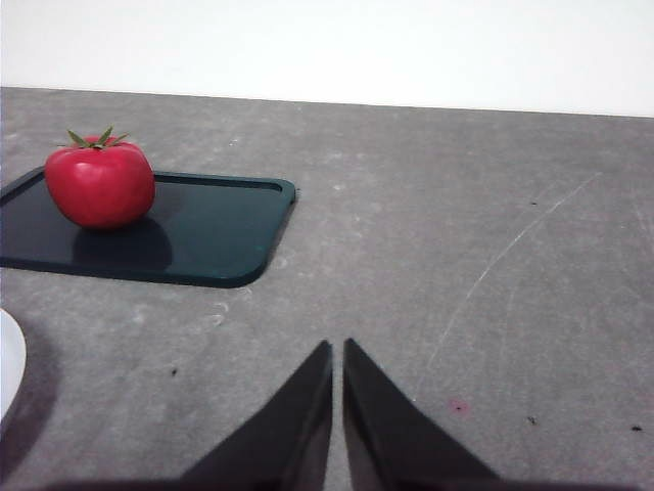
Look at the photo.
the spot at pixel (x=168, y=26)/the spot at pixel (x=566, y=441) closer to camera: the spot at pixel (x=566, y=441)
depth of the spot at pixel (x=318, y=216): 41 centimetres
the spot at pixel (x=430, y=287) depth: 33 centimetres
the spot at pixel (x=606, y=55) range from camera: 61 centimetres
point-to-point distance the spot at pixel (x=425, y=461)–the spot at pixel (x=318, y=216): 35 centimetres
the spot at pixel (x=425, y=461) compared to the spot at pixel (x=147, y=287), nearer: the spot at pixel (x=425, y=461)
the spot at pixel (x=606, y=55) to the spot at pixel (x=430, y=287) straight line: 50 centimetres
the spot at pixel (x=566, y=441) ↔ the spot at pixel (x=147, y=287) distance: 27 centimetres
